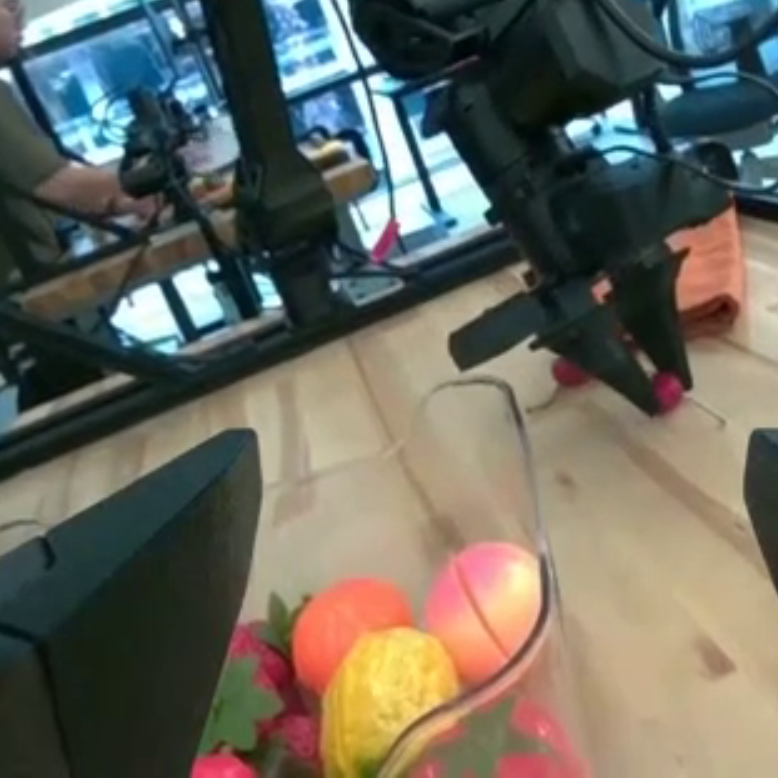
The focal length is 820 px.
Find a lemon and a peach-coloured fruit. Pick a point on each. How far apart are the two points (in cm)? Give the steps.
Lemon: at (394, 679), depth ≈ 27.2 cm
Peach-coloured fruit: at (484, 604), depth ≈ 29.7 cm
Gap in the image plane ≈ 3.5 cm
Depth gap = 29.7 − 27.2 = 2.5 cm
Straight-line distance = √(gap in the image plane² + depth gap²) = √(3.5² + 2.5²) = 4.3 cm
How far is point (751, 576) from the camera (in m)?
0.324
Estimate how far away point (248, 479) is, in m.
0.097
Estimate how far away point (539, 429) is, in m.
0.488
